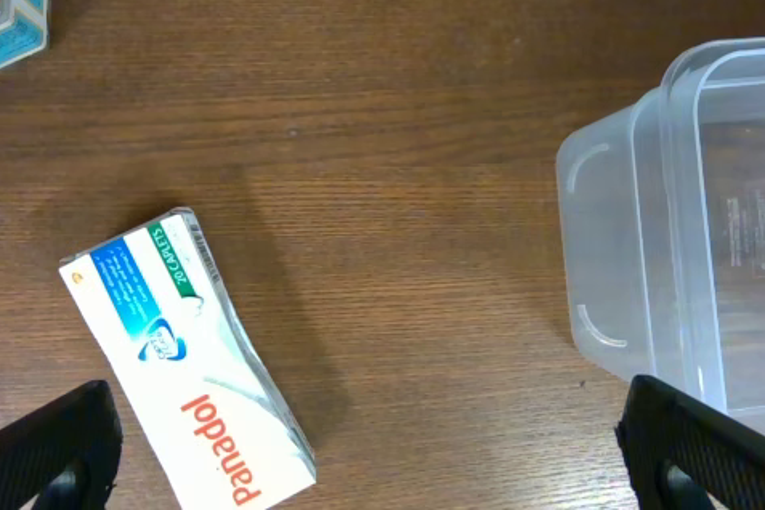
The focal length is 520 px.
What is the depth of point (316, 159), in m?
0.237
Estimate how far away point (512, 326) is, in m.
0.248
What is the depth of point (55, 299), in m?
0.220
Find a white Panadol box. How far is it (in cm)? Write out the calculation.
Position in the image: (143, 283)
Edges: (130, 401), (249, 342)
Apparent size = √((249 − 130)² + (401 − 342)²) = 133 px
True size ≈ 4.7 cm
Distance = focal length × true size ÷ apparent size = 520 × 4.7 ÷ 133 = 18.4 cm
